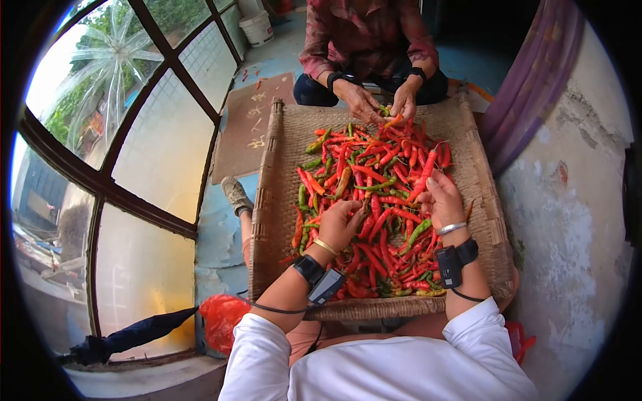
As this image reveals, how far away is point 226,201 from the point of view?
38.34 inches

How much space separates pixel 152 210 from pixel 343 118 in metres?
0.842

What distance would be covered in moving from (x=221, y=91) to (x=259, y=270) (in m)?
1.513

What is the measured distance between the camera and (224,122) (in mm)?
1224

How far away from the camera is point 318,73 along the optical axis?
1.773ft

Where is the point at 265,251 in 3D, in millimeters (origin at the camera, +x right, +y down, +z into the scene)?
(-132, 123, 424)

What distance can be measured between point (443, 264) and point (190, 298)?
1.038 metres

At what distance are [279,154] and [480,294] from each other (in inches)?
22.54

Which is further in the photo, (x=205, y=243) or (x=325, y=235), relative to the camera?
(x=205, y=243)

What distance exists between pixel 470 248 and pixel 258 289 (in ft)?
1.314

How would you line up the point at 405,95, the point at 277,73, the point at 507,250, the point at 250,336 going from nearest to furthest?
the point at 250,336
the point at 507,250
the point at 405,95
the point at 277,73

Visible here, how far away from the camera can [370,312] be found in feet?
1.087

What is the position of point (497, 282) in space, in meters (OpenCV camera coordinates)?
(0.362, 0.184, 0.291)

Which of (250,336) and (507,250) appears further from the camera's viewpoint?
(507,250)

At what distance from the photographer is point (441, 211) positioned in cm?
30.3

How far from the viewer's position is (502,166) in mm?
541

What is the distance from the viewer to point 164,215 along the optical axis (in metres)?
0.709

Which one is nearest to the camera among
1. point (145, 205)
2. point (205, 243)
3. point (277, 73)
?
point (145, 205)

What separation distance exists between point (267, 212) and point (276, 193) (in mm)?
65

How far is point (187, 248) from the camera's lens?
825mm

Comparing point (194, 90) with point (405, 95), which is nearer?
point (405, 95)

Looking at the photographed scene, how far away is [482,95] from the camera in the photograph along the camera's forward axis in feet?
2.230

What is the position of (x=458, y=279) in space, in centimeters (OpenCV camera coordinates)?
(21.3, 13.7, 25.9)
